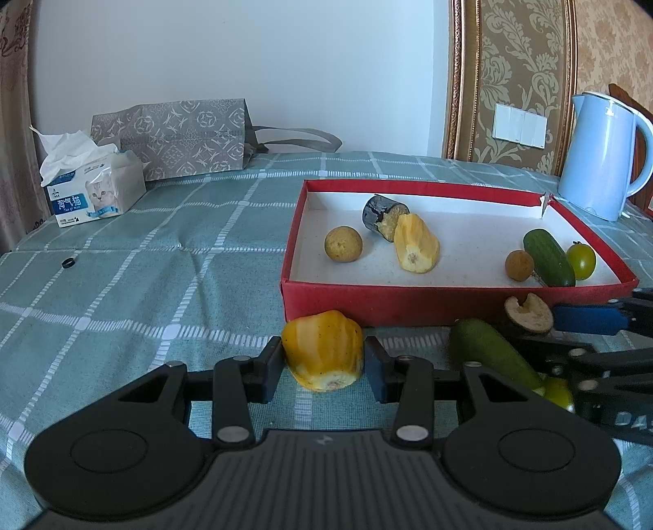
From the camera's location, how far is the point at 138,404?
0.063 meters

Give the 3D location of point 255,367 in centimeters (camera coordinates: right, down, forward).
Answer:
(-2.6, 3.6, 11.0)

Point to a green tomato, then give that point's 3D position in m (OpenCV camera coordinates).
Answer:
(582, 261), at (0.239, -0.010, 0.209)

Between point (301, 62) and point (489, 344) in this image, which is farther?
point (301, 62)

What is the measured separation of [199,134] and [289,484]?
0.492 meters

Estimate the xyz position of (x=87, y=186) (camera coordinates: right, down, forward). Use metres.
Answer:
(-0.313, -0.113, 0.303)

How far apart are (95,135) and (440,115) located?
73.0 centimetres

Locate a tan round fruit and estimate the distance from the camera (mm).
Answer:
(343, 244), 229 mm

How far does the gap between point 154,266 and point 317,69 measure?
630 mm

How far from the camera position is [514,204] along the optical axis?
1.065 ft

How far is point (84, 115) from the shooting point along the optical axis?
2.016 feet

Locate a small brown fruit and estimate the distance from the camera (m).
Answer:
(519,265), 0.215 m

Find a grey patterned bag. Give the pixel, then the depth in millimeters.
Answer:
(176,135), 412 millimeters

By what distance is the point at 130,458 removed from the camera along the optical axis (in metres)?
0.044

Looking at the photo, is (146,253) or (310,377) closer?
(310,377)

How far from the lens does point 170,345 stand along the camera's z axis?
170 millimetres

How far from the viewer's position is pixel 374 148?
73.4 cm

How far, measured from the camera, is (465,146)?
24.64 inches

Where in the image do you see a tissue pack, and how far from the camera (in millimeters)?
(94, 184), 305 millimeters

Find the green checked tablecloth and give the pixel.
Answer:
[143, 285]

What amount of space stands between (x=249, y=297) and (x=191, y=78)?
709 mm

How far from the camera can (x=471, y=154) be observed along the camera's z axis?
0.638 metres
